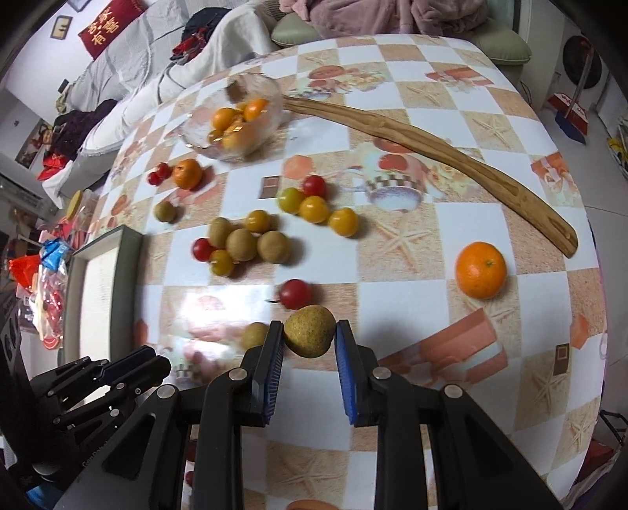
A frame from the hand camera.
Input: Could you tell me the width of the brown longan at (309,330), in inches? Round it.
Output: 1 in
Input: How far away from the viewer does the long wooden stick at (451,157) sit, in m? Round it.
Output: 0.17 m
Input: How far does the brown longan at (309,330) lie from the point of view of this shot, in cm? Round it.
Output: 11 cm
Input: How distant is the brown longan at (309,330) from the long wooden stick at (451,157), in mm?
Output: 185 mm
